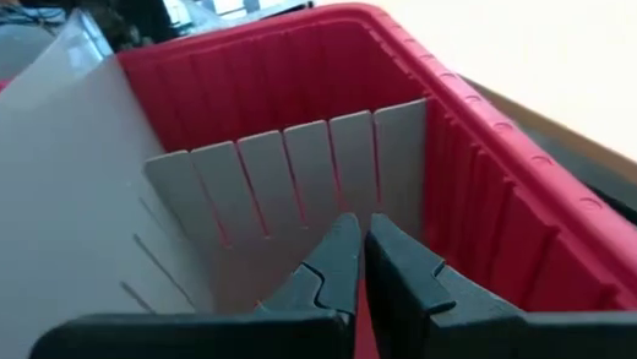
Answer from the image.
The point at column 361, row 96 further away than the point at column 493, row 81? True or false? False.
The point at column 600, row 6: how much farther than the point at column 605, row 300? About 514 mm further away.
What's the depth of the point at column 324, row 87 in this frame? It's 426 mm away.
